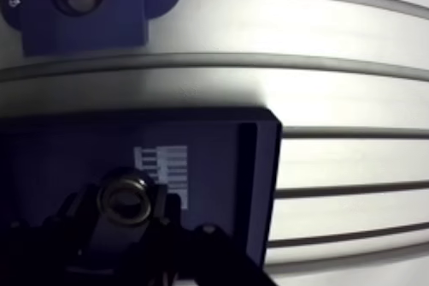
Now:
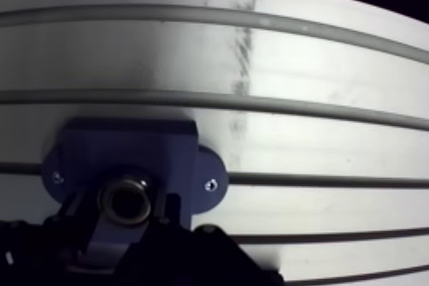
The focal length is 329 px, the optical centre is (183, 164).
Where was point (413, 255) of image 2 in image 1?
[428, 110]
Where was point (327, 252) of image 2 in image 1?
[321, 84]
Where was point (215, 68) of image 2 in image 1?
out of view
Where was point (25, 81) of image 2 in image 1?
out of view
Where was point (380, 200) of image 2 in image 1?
[368, 21]
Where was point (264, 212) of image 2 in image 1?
[233, 23]
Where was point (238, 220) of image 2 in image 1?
[204, 33]
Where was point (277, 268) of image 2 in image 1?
[264, 104]
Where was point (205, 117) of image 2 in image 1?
out of view
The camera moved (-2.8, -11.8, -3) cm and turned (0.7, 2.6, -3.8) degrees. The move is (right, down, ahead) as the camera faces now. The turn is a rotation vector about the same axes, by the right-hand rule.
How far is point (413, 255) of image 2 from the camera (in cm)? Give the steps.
Same point in image 1: (428, 110)
Lens distortion: too large to triangulate
Depth ~ 25.4 cm
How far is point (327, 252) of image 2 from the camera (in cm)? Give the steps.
Same point in image 1: (321, 84)
Lens distortion: too large to triangulate
Depth ~ 24.2 cm
